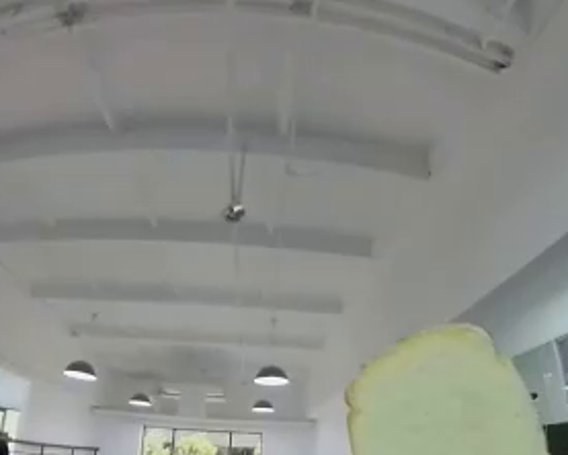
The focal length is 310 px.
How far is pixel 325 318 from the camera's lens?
187.74 inches

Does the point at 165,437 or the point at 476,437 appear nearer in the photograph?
the point at 476,437

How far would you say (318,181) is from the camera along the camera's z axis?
3066 millimetres

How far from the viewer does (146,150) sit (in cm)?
257.7

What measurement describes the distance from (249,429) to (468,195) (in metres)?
5.970

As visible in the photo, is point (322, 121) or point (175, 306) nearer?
point (322, 121)

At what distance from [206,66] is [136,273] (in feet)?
9.979

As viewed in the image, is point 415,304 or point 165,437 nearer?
point 415,304

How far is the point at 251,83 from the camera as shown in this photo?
7.749ft

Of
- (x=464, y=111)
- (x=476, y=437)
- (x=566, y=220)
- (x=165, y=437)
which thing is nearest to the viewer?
(x=476, y=437)

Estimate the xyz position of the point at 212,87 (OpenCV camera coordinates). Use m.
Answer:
(-0.523, -1.065, 2.381)

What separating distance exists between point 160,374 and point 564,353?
23.072ft

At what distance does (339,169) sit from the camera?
2922mm

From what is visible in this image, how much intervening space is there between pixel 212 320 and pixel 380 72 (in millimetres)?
4225

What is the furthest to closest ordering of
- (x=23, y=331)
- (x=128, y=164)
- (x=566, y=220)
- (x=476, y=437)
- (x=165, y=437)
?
(x=165, y=437), (x=23, y=331), (x=128, y=164), (x=566, y=220), (x=476, y=437)

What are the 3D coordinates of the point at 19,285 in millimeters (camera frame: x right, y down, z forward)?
(-4276, 602, 4174)

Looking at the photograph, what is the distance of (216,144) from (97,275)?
118.01 inches

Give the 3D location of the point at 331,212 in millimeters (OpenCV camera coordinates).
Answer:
(496, -172, 3379)

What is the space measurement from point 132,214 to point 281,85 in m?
2.192

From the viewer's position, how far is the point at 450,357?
147mm

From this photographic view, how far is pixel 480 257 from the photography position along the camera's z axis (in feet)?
6.506

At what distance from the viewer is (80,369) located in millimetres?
3666

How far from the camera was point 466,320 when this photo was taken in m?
2.302
